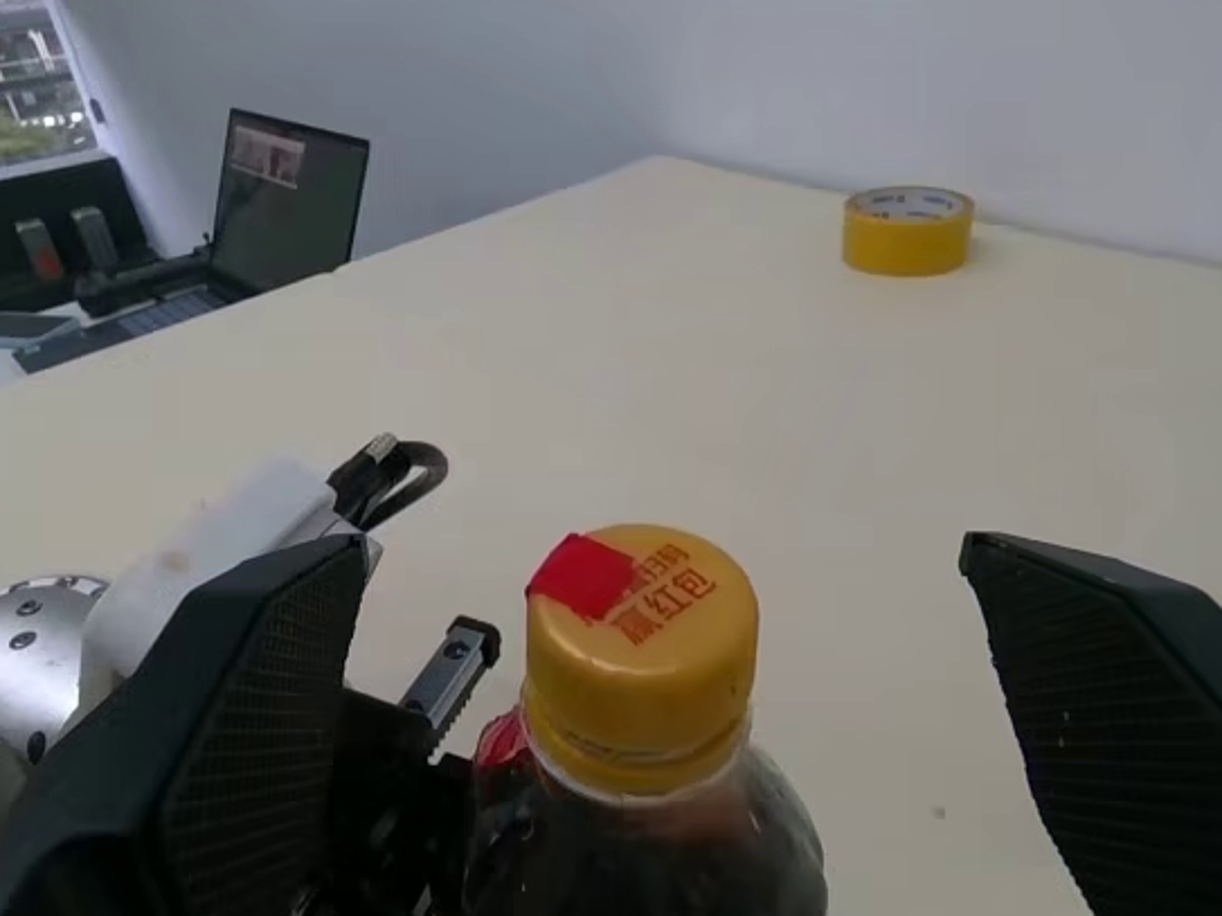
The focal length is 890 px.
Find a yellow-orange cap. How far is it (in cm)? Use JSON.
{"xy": [638, 692], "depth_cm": 9.3}
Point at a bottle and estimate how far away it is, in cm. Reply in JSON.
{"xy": [647, 865], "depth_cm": 11.1}
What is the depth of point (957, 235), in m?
0.613
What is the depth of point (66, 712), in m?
0.199
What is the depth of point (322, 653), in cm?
9.0
